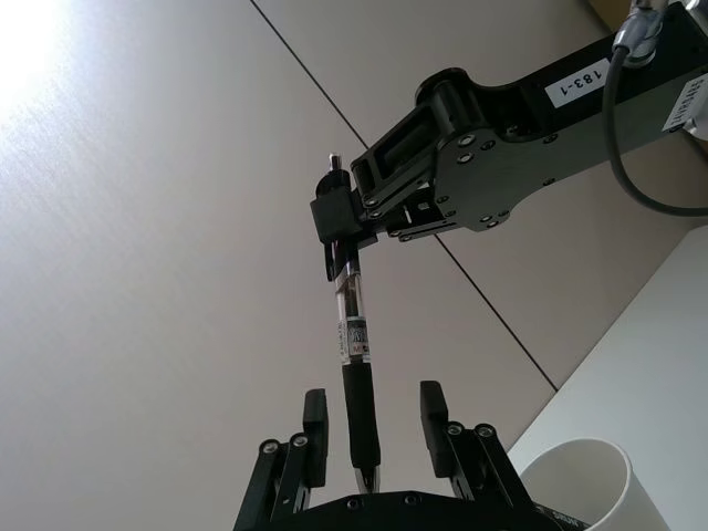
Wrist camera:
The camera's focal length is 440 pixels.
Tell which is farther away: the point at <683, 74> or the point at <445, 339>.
The point at <445, 339>.
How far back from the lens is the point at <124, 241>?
0.49 m.
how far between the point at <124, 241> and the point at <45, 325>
0.12 m.
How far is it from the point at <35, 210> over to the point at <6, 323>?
0.12 m.
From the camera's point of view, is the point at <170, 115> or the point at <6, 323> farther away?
The point at <170, 115>.
